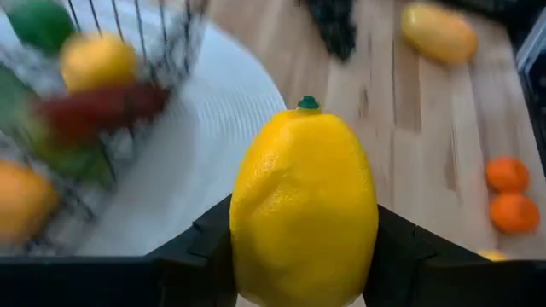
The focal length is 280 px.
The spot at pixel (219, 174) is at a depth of 267 millimeters.
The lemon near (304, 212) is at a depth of 71 millimeters.
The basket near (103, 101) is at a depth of 219 millimeters.
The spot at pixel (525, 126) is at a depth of 393 millimeters.
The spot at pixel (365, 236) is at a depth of 73 millimeters.
